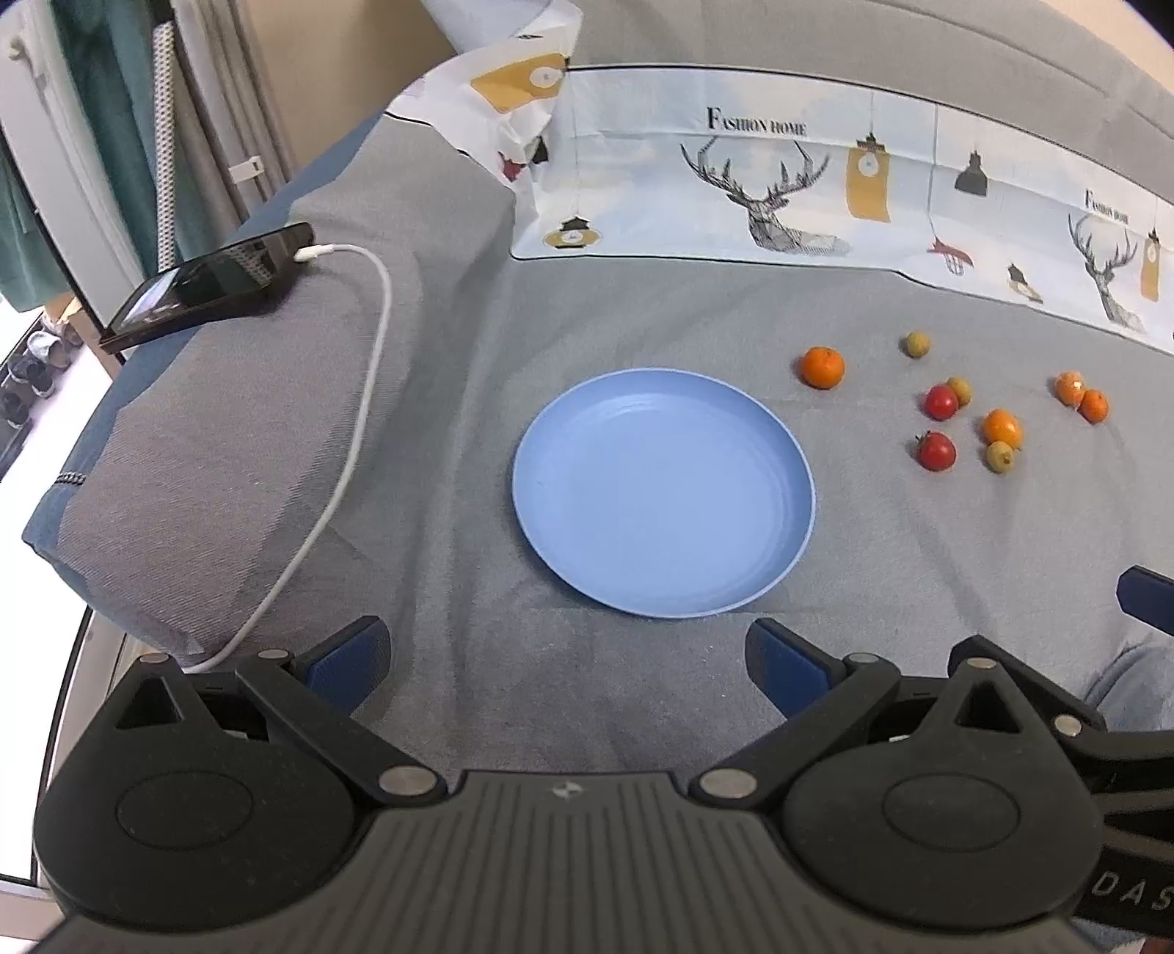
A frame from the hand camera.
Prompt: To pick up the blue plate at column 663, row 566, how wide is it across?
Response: 7.8 inches

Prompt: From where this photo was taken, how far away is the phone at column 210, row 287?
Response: 9.9 inches

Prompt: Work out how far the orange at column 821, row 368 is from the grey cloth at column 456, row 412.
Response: 11.8 inches

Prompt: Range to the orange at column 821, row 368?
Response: 16.4 inches

